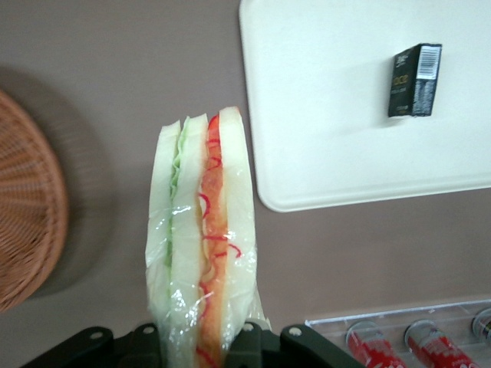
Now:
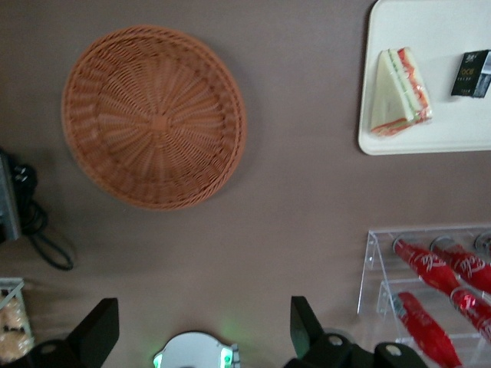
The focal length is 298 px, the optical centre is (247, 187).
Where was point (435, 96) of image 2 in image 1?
[365, 119]
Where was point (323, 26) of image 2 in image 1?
[177, 35]
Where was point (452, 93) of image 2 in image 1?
[389, 114]
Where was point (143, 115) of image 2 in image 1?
out of view
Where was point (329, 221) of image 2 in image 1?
hidden
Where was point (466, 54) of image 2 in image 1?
[396, 57]
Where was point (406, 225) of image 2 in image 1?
[360, 308]
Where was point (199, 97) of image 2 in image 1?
[7, 151]
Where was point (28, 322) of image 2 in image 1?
out of view
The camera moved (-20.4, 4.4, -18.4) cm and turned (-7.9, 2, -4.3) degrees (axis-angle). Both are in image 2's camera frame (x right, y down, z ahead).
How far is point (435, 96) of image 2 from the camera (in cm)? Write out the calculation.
Match in image 1: (365, 119)
Lens distortion: small
Without the rotation = (365, 119) rotated by (7.9, -2, 4.3) degrees = (364, 84)
Parallax in x = 364 - 435 = -71 px
Pixels from centre = 364 - 247 = 117 px
Depth = (focal length · move right - pixels from centre · move ahead) / parallax = (298 · (-20.4) - 117 · (-18.4)) / (-71) = (-6079.2 - (-2152.8)) / (-71) = -3926.4 / (-71) = 55.3 cm
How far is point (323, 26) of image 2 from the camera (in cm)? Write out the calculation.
Match in image 1: (177, 35)
Lens distortion: small
Without the rotation = (177, 35) rotated by (7.9, -2, 4.3) degrees = (174, -29)
Parallax in x = 174 - 323 = -149 px
Pixels from centre = 174 - 247 = -73 px
Depth = (focal length · move right - pixels from centre · move ahead) / parallax = (298 · (-20.4) - (-73) · (-18.4)) / (-149) = (-6079.2 - 1343.2) / (-149) = -7422.4 / (-149) = 49.8 cm
